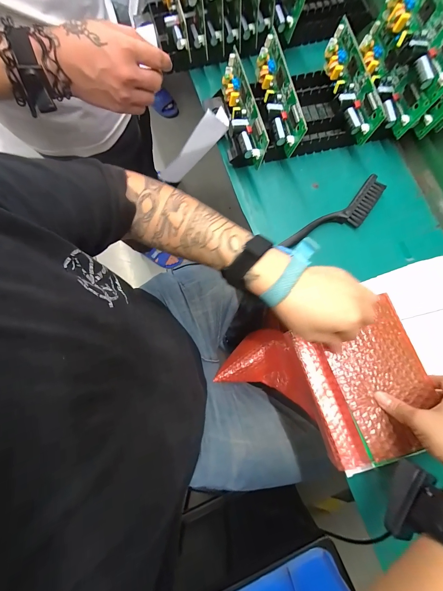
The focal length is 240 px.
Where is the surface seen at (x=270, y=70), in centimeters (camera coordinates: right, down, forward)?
(7.9, -36.7, 39.8)

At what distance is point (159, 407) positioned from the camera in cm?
26.0

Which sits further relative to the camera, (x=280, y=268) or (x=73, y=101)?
(x=73, y=101)

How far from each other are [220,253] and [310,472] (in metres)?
0.52

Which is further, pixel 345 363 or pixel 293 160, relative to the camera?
pixel 293 160

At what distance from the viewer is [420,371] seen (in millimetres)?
314

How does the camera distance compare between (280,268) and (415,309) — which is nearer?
(280,268)

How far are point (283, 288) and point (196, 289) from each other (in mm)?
323

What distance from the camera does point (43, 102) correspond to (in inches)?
11.24

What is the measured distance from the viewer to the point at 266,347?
51.6 centimetres

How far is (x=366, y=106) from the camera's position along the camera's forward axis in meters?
0.38

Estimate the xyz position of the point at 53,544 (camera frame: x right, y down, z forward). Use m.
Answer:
(-0.090, 0.133, 0.130)

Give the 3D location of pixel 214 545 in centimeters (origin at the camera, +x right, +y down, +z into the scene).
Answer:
(-1.7, 64.9, 63.5)

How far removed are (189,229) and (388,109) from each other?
0.40m

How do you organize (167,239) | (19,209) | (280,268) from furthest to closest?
(167,239) > (280,268) > (19,209)

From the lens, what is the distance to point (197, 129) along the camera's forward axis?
0.39 meters

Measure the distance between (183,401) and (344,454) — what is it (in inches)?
8.81

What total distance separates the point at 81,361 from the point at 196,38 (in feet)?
1.83

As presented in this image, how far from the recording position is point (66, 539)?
0.14 meters

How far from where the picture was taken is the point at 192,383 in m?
0.36

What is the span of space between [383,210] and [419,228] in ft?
0.22

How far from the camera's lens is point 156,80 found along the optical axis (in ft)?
1.02

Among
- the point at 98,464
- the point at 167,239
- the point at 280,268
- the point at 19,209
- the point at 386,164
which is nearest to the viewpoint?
the point at 98,464
